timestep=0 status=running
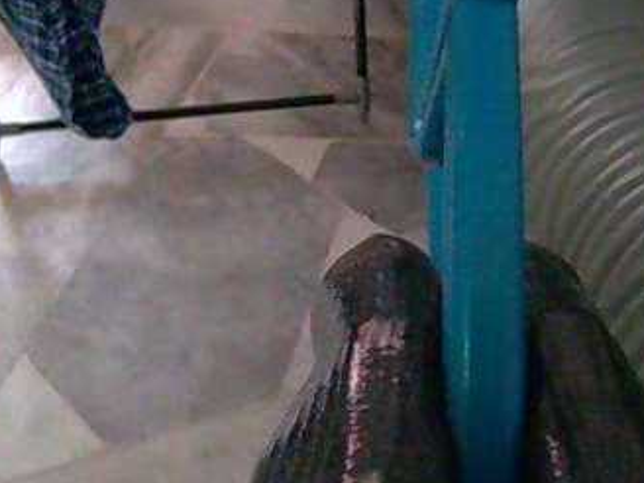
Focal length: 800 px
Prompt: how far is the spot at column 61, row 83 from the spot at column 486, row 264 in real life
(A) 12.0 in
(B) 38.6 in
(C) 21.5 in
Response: C

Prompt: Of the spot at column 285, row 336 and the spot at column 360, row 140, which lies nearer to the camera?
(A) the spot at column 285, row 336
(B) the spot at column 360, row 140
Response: A

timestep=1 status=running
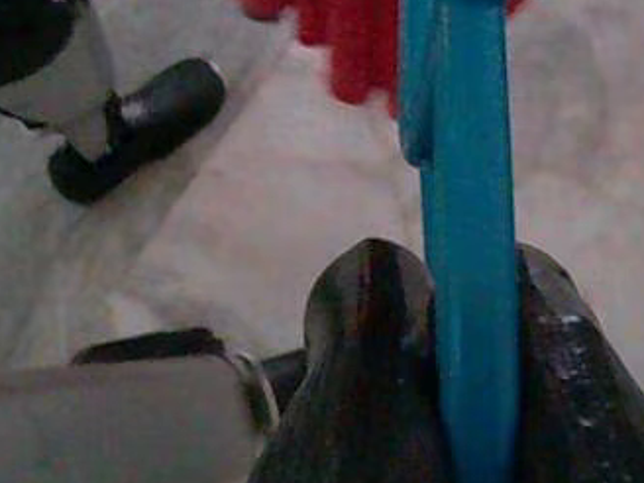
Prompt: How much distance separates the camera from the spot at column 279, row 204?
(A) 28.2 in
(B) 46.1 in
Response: A

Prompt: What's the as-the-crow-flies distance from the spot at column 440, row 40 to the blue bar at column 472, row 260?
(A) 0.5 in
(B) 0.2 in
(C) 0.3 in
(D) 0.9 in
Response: D

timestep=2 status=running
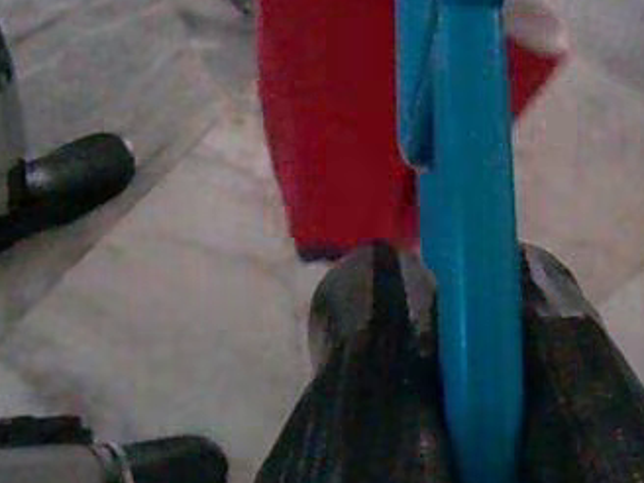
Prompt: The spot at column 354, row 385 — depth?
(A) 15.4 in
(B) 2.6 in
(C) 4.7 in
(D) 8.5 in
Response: B

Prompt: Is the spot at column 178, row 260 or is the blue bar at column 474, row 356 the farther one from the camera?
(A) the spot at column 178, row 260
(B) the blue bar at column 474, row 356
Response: A

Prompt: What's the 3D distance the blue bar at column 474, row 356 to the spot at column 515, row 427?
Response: 0.3 in.

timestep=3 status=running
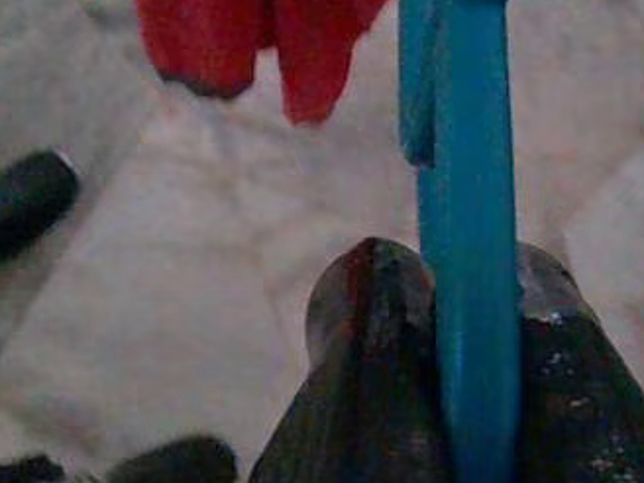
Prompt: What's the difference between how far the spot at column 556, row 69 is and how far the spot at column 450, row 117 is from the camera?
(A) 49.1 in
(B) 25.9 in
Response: B

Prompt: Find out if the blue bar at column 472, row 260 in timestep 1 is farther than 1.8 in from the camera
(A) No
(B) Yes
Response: B

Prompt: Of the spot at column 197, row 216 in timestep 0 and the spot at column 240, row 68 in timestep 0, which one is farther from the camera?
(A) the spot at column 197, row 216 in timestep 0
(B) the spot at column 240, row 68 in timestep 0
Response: B

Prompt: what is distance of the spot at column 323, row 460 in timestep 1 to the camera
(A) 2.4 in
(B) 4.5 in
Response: A

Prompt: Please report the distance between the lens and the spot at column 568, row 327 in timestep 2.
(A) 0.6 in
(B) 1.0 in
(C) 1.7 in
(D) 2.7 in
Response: D

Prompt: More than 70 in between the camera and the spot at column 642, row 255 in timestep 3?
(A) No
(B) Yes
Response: A

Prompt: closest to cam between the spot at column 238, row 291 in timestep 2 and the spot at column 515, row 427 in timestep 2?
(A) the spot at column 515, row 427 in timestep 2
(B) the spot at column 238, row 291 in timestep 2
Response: A

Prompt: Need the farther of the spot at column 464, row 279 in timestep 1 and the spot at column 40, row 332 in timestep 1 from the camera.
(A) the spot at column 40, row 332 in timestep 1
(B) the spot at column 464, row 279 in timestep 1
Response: A

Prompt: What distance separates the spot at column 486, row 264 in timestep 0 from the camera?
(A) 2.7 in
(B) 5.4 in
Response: A

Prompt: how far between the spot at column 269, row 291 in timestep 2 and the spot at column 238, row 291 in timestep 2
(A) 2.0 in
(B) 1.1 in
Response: B

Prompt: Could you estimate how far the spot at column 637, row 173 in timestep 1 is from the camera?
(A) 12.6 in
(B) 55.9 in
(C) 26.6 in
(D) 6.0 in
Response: C

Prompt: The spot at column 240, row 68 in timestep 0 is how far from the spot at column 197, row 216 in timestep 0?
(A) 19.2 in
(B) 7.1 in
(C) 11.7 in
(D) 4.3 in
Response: C

